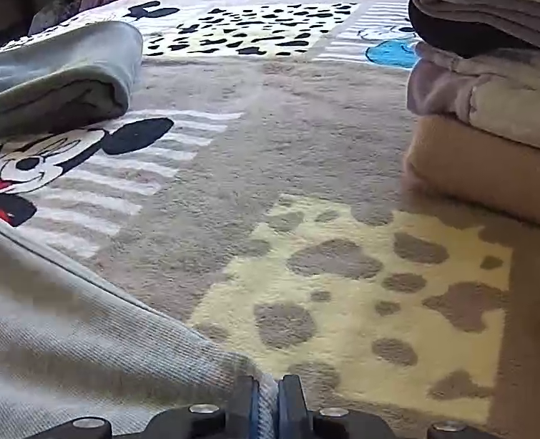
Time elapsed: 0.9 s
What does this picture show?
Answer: A gripper holds a light grey piece of fabric over a cartoon-patterned blanket, with folded cloths lying around it.
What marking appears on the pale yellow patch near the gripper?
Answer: It has irregular brownish-grey spots, like an animal print.
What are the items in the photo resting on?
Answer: A soft, patterned blanket
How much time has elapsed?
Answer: The time elapsed is 0.9 seconds.
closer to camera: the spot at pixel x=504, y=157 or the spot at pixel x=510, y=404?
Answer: The spot at pixel x=510, y=404.
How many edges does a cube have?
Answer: Twelve edges
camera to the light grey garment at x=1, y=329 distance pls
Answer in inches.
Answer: 7.8 inches.
